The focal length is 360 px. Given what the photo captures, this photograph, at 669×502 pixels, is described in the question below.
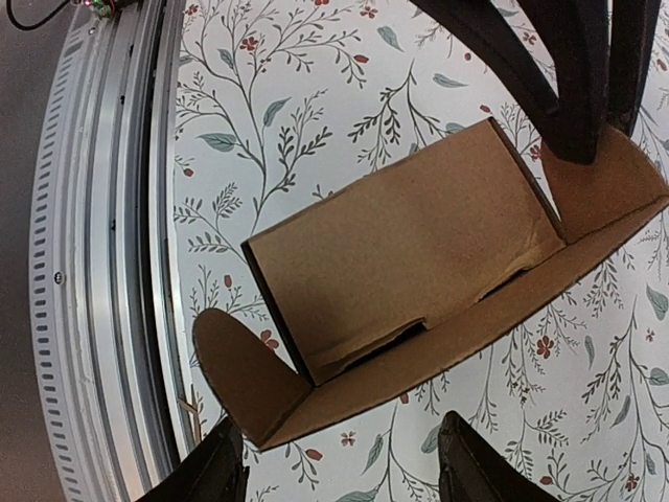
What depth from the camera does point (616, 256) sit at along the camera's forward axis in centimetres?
20.6

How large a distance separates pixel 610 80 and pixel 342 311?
4.37 inches

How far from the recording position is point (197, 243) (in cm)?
23.5

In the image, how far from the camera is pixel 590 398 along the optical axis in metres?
0.193

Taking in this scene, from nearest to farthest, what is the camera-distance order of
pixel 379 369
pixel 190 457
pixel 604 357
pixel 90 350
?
pixel 190 457
pixel 379 369
pixel 604 357
pixel 90 350

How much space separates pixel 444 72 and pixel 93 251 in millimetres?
309

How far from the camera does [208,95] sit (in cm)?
25.4

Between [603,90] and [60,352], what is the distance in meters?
0.365

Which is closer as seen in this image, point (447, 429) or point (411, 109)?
point (447, 429)

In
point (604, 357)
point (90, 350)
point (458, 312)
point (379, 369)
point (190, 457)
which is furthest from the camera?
point (90, 350)

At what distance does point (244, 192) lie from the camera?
23.8 centimetres

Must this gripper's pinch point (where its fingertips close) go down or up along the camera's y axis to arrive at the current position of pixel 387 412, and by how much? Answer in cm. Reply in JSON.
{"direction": "down", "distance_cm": 5.0}

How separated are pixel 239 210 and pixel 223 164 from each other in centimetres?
3.8

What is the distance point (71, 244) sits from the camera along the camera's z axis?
0.245m

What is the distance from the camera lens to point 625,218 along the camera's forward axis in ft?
0.251

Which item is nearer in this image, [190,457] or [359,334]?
[190,457]

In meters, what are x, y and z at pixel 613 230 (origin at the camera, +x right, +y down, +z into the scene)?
(0.075, -0.005, 0.077)

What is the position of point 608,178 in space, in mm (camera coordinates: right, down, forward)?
(79, -20, 81)

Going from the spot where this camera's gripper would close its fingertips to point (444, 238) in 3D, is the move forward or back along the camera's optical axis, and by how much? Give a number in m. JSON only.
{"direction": "forward", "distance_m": 0.028}

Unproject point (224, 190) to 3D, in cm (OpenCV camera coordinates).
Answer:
(-7.8, -4.1, 23.9)

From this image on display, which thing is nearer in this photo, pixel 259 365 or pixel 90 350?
pixel 259 365

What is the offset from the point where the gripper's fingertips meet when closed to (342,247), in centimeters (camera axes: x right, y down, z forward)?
(0.1, -5.3, 3.1)

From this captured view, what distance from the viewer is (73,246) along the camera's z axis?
245 millimetres

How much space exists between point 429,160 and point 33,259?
13.34 inches

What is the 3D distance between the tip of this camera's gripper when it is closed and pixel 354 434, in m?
0.131

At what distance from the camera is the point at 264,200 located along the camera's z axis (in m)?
0.235

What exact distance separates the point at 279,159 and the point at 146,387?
0.194 m
